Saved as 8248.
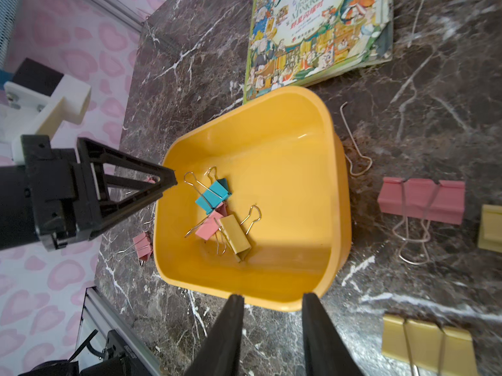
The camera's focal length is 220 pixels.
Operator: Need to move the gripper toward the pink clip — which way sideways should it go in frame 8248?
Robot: right
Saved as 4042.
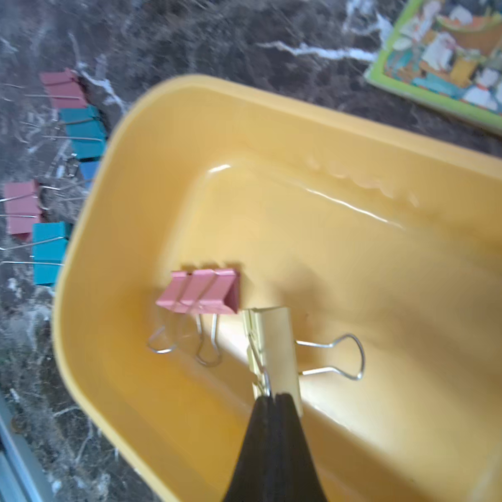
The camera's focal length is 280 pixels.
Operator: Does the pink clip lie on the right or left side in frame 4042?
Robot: left
